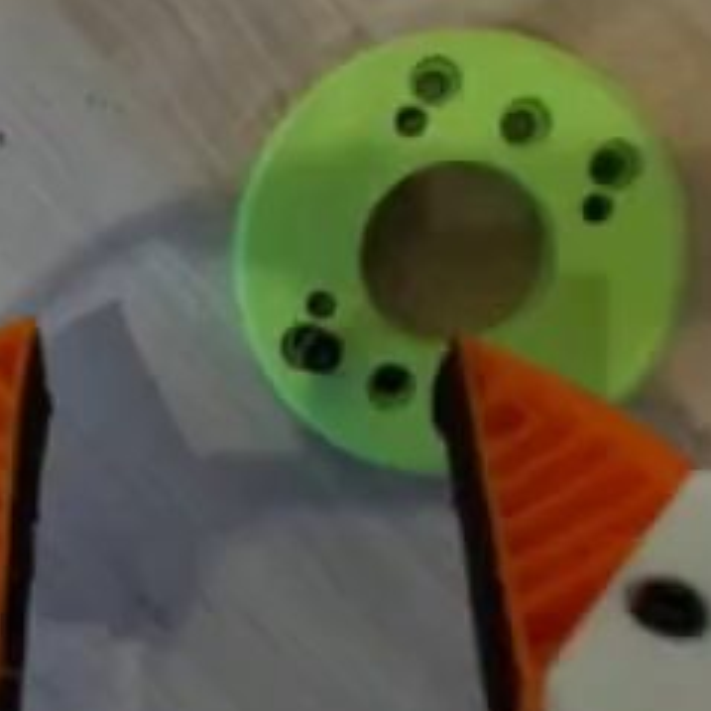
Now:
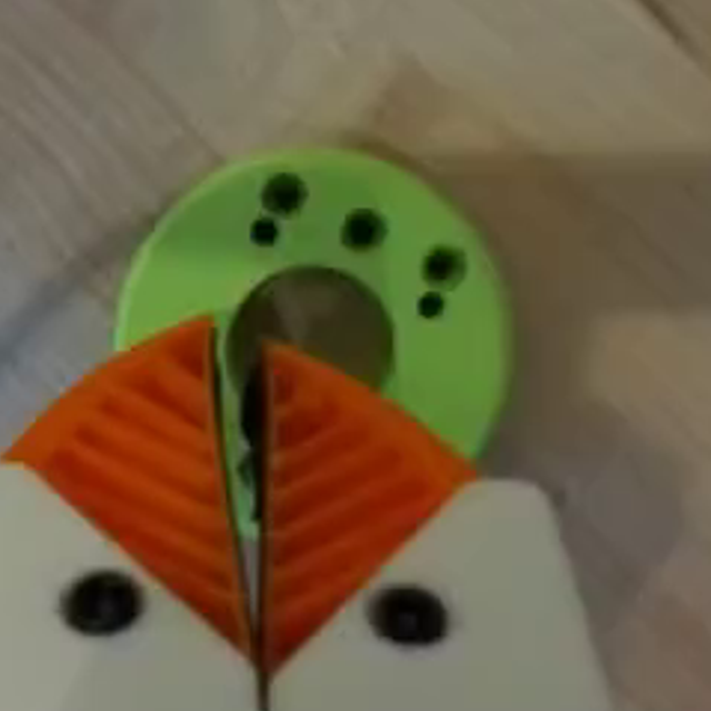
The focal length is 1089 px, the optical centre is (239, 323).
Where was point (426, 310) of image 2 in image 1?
[591, 214]
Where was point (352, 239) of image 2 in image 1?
[510, 133]
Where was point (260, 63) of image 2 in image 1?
out of view
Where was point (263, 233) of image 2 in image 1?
[408, 121]
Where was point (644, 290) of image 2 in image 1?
out of view
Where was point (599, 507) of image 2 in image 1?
out of view
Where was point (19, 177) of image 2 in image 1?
[140, 35]
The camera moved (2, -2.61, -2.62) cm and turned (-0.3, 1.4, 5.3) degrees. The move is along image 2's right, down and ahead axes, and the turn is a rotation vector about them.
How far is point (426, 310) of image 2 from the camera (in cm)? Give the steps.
Same point in image 1: (591, 214)
Lens distortion: small
Without the rotation = (591, 214) rotated by (0.3, -1.4, -5.3) degrees = (550, 178)
Shift in y = 178 - 310 = -132 px
Pixels from centre = 178 - 323 = -145 px
Depth = (focal length * move down - pixels from centre * move ahead) / shift = (1089 * (-2.61) - (-145) * (-2.62)) / (-132) = (-2842.29 - 379.9) / (-132) = -3222.19 / (-132) = 24.4 cm
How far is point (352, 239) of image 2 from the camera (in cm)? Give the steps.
Same point in image 1: (510, 133)
Lens distortion: small
Without the rotation = (510, 133) rotated by (0.3, -1.4, -5.3) degrees = (463, 105)
Shift in y = 105 - 239 = -134 px
Pixels from centre = 105 - 323 = -218 px
Depth = (focal length * move down - pixels from centre * move ahead) / shift = (1089 * (-2.61) - (-218) * (-2.62)) / (-134) = (-2842.29 - 571.16) / (-134) = -3413.45 / (-134) = 25.5 cm
